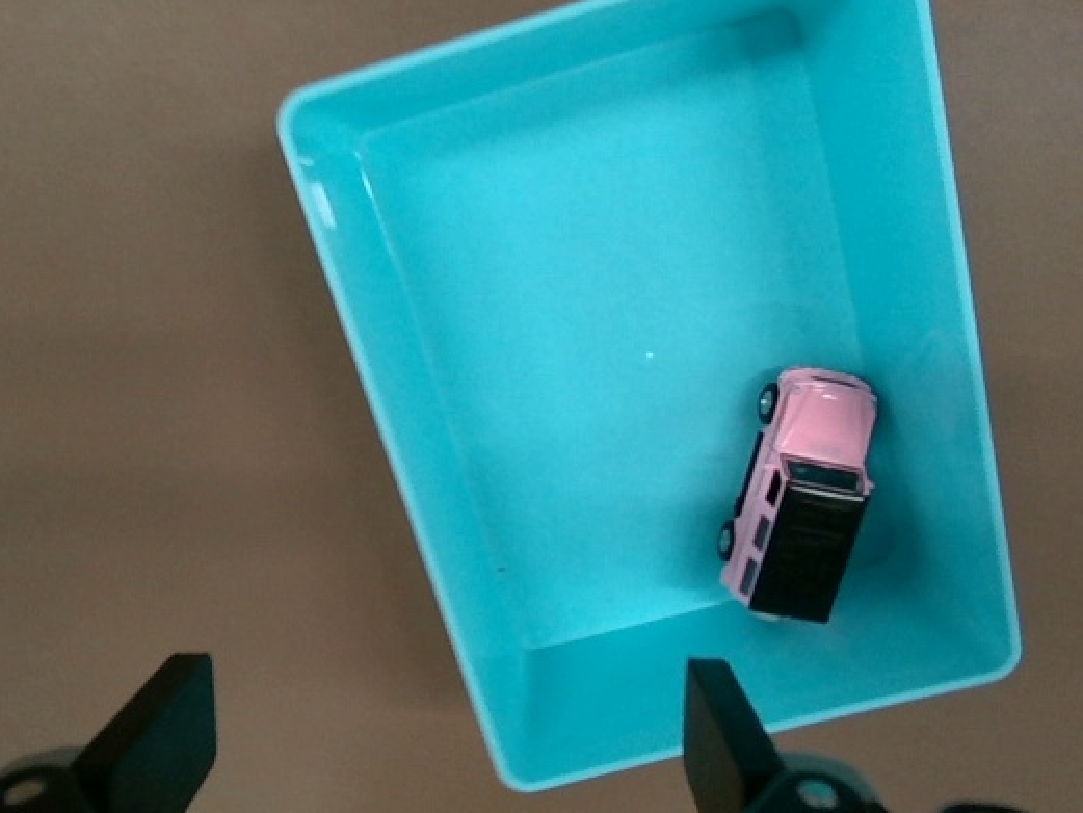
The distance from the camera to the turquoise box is 353mm.
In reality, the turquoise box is 241mm wide.
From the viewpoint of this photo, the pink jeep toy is 382mm away.
